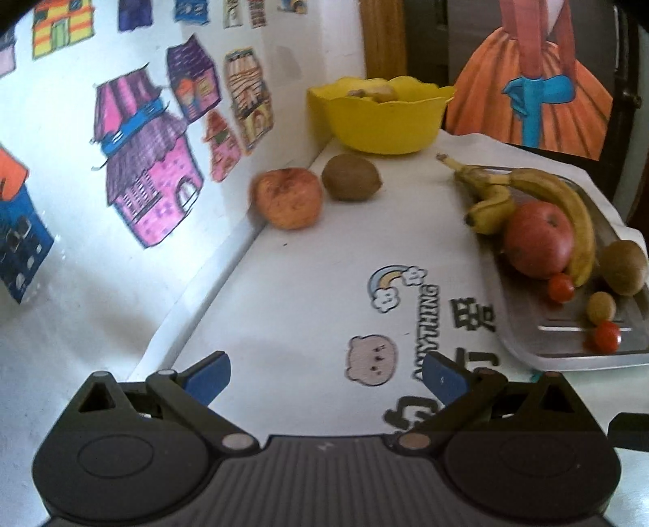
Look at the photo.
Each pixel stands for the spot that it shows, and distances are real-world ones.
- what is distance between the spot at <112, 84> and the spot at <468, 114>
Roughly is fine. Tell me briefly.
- 82 cm
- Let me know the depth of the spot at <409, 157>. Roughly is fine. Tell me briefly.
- Depth: 41 cm.
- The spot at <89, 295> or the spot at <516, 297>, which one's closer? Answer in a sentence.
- The spot at <89, 295> is closest.
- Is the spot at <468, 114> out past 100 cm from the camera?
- no
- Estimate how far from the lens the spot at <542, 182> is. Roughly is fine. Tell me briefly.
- Close to 25 cm.
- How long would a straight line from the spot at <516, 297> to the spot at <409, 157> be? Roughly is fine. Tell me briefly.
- Close to 28 cm.
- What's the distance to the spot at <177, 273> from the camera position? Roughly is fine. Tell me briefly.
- About 19 cm.
